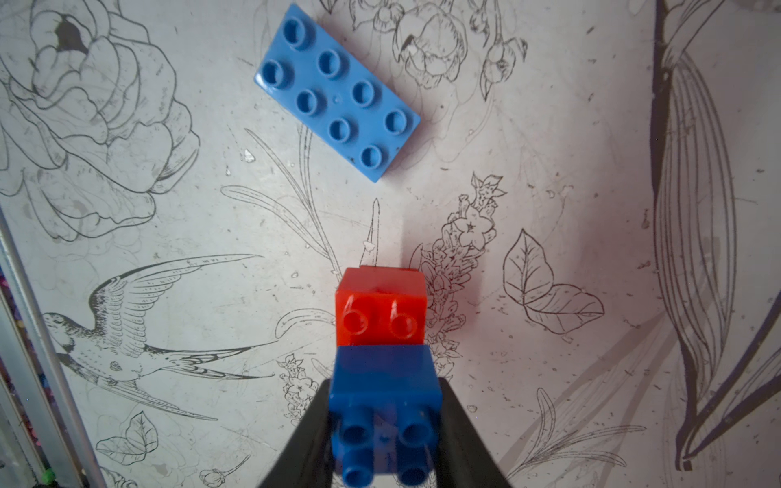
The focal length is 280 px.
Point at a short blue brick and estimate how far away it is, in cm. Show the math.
Location: (313, 77)
Edge pixels: (306, 125), (359, 63)
Apparent size = sqrt((359 - 306)**2 + (125 - 63)**2) = 82 px
True size ~ 3.1 cm
Depth = focal length * true size / apparent size = 280 * 3.1 / 82 = 10.6 cm
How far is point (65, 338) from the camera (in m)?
0.186
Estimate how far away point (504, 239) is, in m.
0.142
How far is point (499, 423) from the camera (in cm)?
17.8
